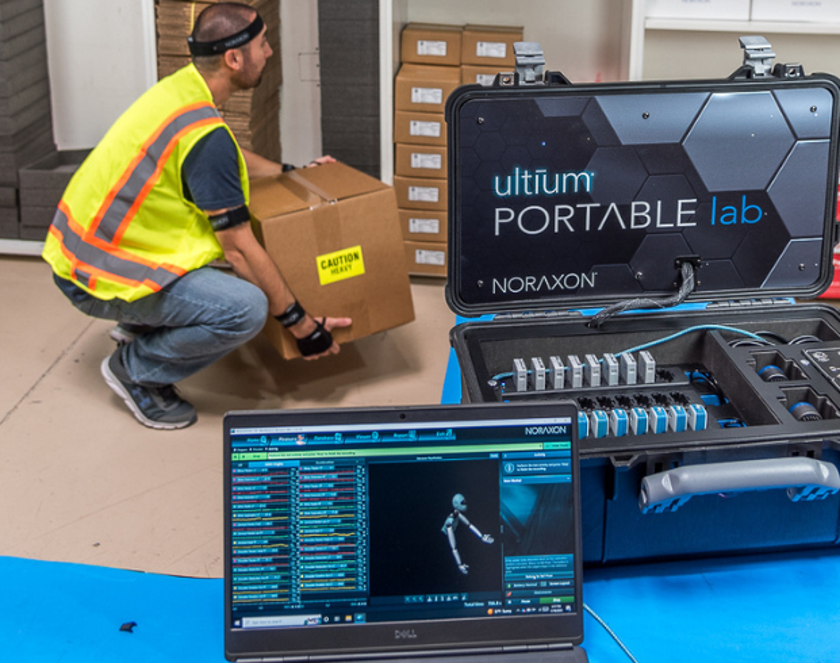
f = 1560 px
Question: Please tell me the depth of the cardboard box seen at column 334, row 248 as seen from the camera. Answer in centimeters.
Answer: 425.0

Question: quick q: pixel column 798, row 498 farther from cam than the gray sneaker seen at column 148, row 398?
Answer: No

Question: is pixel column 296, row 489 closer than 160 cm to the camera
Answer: No

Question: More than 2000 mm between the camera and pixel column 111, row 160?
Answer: Yes

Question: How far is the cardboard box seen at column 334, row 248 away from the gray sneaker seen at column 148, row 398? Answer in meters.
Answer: 0.662

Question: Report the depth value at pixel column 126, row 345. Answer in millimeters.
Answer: 4400

